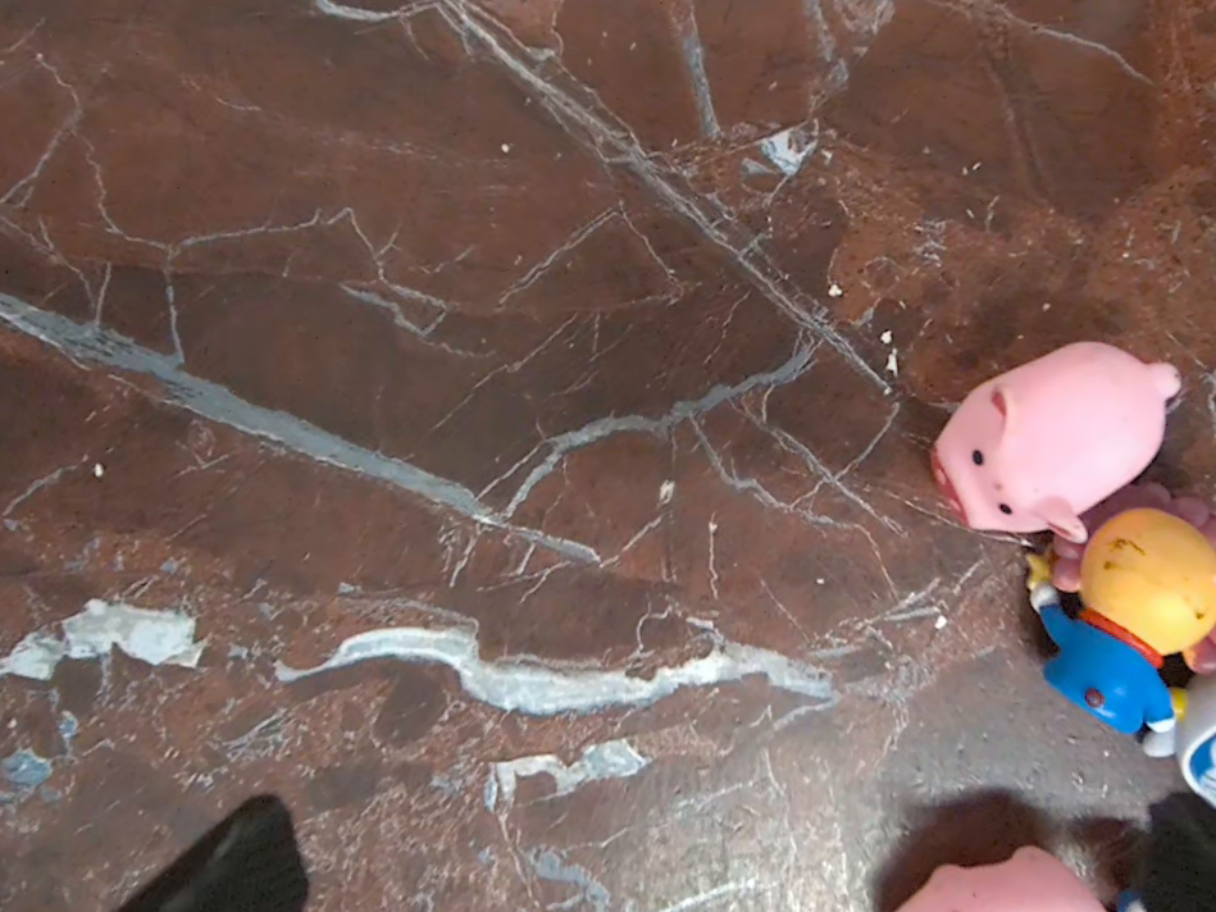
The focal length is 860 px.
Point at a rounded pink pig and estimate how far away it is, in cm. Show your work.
Position in the image: (1055, 429)
Opposite edges: (1018, 532), (1082, 342)
Apparent size = sqrt((1082 - 1018)^2 + (532 - 342)^2) = 200 px
Actual size: about 3.9 cm
Distance from the camera = focal length * actual size / apparent size = 860 * 3.9 / 200 = 16.8 cm
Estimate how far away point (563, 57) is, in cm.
20.5
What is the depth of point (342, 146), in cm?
20.4
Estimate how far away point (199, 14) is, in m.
0.21
